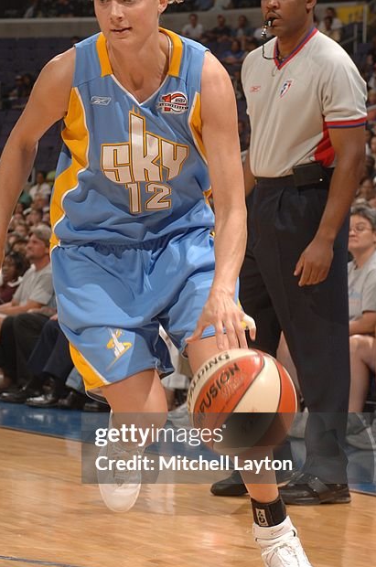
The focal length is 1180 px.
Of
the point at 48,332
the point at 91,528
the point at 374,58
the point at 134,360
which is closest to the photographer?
the point at 134,360

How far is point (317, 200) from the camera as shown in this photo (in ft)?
15.5

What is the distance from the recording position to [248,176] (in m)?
4.98

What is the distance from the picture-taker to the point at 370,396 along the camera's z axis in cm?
668

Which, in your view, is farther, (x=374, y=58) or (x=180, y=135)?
(x=374, y=58)

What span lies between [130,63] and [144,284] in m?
0.62

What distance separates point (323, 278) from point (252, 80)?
922mm

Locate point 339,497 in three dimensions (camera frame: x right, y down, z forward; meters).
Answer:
(0.60, 0.85, 4.73)

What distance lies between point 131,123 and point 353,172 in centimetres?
153

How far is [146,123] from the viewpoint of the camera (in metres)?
3.28

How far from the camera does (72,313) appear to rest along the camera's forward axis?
132 inches

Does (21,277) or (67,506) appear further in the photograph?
(21,277)

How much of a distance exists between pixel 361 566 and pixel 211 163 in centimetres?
133

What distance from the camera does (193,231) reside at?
338 centimetres

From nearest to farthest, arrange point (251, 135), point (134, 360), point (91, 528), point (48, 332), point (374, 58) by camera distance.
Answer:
point (134, 360) → point (91, 528) → point (251, 135) → point (48, 332) → point (374, 58)

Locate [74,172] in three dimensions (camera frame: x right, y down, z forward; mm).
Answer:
(-326, -319, 3392)

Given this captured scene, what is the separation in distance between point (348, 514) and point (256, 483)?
55.6 inches

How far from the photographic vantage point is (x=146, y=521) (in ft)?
14.0

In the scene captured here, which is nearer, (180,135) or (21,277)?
(180,135)

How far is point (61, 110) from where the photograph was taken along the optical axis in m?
3.33

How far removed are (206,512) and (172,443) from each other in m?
1.94

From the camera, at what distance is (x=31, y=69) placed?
2308cm

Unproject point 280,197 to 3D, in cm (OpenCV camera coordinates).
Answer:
(37, -34, 474)
